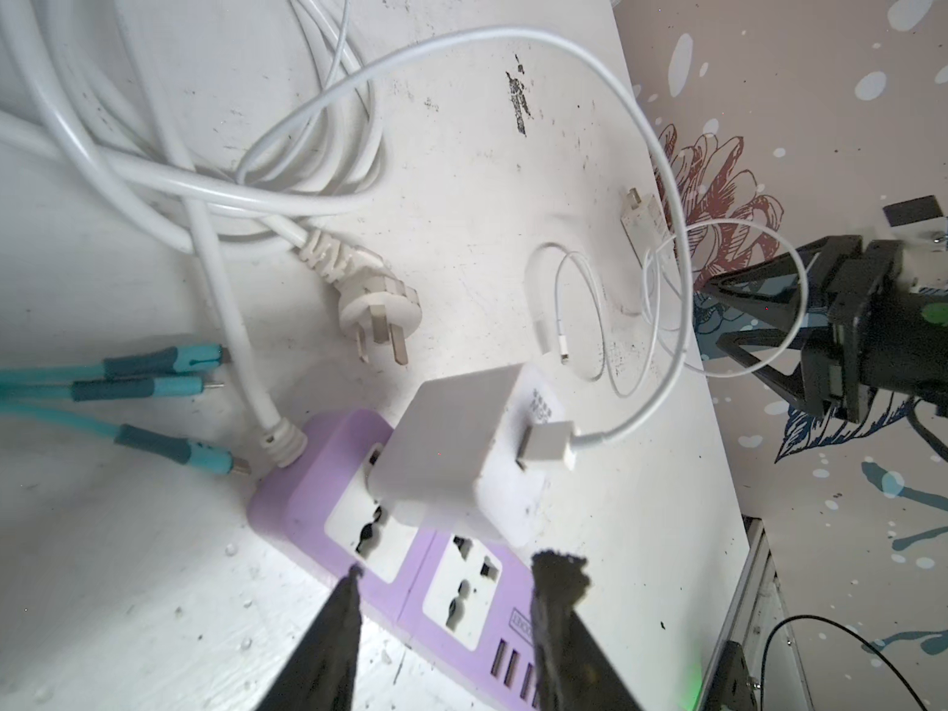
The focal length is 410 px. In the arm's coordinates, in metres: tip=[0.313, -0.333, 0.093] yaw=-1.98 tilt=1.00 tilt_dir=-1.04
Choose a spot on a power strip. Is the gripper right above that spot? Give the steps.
Power strip: pixel (332, 436)
Spot straight below the gripper: (330, 565)
Error right in the image ≈ -0.002 m
Error up in the image ≈ 0.038 m
Image right, in the arm's axes = (cos(yaw), sin(yaw)) = (cos(-1.98), sin(-1.98)) = (-0.398, -0.917)
Image up, in the arm's axes = (-sin(yaw), cos(yaw)) = (0.917, -0.398)
Move = error right * image right + error up * image up = -0.002 * (-0.398, -0.917) + 0.038 * (0.917, -0.398) = (0.036, -0.013) m
Target = tip + move = (0.313, -0.333) + (0.036, -0.013) = (0.349, -0.346) m
Length of the move = sqrt(0.036^2 + (-0.013)^2) = 0.038 m
Lined up (within 0.02 m)? 0.038 >= 0.02, so no
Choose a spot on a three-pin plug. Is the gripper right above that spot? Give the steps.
Three-pin plug: pixel (373, 310)
Spot straight below the gripper: (330, 565)
Error right in the image ≈ 0.014 m
Error up in the image ≈ 0.086 m
Image right, in the arm's axes = (cos(yaw), sin(yaw)) = (cos(-1.98), sin(-1.98)) = (-0.398, -0.917)
Image up, in the arm's axes = (-sin(yaw), cos(yaw)) = (0.917, -0.398)
Move = error right * image right + error up * image up = 0.014 * (-0.398, -0.917) + 0.086 * (0.917, -0.398) = (0.073, -0.047) m
Target = tip + move = (0.313, -0.333) + (0.073, -0.047) = (0.386, -0.380) m
Length of the move = sqrt(0.073^2 + (-0.047)^2) = 0.087 m
Lined up (within 0.02 m)? 0.087 >= 0.02, so no
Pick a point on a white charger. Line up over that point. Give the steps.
White charger: pixel (449, 444)
Spot straight below the gripper: (330, 565)
Error right in the image ≈ 0.017 m
Error up in the image ≈ 0.034 m
Image right, in the arm's axes = (cos(yaw), sin(yaw)) = (cos(-1.98), sin(-1.98)) = (-0.398, -0.917)
Image up, in the arm's axes = (-sin(yaw), cos(yaw)) = (0.917, -0.398)
Move = error right * image right + error up * image up = 0.017 * (-0.398, -0.917) + 0.034 * (0.917, -0.398) = (0.024, -0.029) m
Target = tip + move = (0.313, -0.333) + (0.024, -0.029) = (0.337, -0.362) m
Length of the move = sqrt(0.024^2 + (-0.029)^2) = 0.038 m
Already lined up (within 0.02 m)? 0.038 >= 0.02, so no
